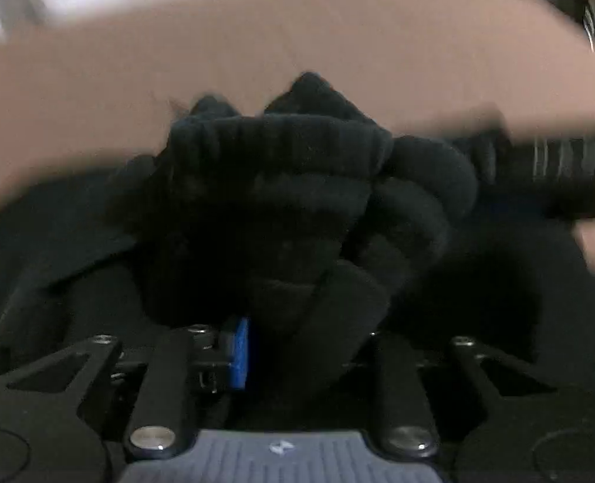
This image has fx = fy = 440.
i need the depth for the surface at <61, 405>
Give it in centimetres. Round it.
7
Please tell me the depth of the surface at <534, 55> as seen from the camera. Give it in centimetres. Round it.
63
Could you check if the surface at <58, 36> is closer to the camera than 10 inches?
no
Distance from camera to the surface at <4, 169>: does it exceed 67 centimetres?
no
